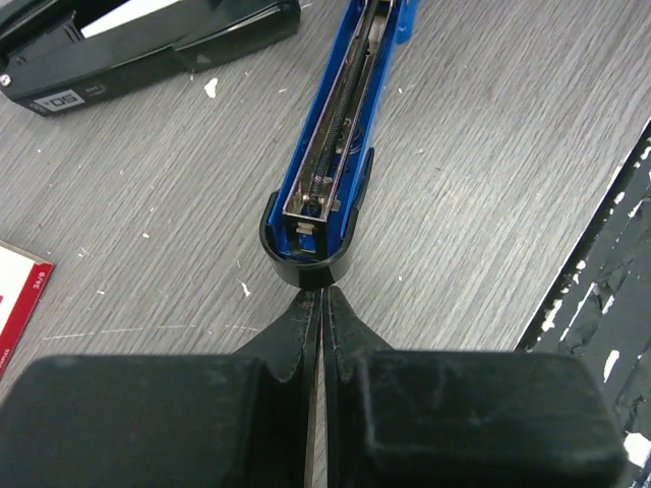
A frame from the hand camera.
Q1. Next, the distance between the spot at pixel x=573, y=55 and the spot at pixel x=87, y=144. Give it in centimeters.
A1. approx. 24.9cm

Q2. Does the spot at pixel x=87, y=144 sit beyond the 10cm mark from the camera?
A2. yes

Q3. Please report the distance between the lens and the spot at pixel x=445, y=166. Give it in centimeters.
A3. approx. 18.8cm

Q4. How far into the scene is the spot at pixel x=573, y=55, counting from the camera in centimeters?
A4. approx. 19.2cm

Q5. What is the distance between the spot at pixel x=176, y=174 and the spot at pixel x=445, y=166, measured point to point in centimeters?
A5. approx. 13.2cm

